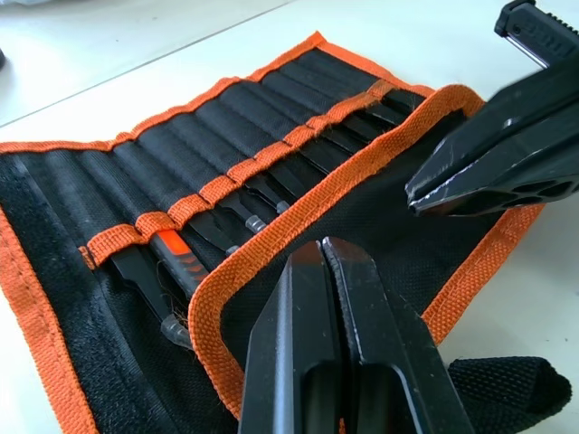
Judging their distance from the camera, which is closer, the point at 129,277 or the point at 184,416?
the point at 184,416

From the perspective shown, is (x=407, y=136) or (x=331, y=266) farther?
(x=407, y=136)

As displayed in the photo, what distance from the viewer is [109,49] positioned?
0.23 metres

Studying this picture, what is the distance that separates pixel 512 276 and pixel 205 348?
10.4 centimetres

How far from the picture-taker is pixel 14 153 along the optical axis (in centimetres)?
14.9

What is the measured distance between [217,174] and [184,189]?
0.049 feet

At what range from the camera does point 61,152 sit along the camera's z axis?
0.15 meters

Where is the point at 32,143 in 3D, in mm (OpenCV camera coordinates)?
(-113, -32, 155)

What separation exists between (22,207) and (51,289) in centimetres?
4.0

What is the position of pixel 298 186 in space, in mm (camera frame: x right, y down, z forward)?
(4, -12, 146)

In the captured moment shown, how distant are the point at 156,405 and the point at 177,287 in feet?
0.12

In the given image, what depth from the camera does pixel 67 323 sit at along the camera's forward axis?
0.10 metres

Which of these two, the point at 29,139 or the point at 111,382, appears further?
the point at 29,139

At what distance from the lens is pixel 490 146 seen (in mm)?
94

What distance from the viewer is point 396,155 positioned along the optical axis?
5.96 inches

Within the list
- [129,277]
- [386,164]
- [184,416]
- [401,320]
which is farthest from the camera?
[386,164]

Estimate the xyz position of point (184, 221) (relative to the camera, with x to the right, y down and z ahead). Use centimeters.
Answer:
(-3.9, 0.2, 13.2)

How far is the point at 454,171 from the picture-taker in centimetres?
9.9

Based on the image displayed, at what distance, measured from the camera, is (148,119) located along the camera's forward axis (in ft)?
0.58

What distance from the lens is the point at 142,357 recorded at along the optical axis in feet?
0.33

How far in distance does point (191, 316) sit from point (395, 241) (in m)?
0.07

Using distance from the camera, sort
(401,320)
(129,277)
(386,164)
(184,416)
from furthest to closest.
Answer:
(386,164) → (129,277) → (184,416) → (401,320)

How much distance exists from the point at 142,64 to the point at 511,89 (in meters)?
0.20
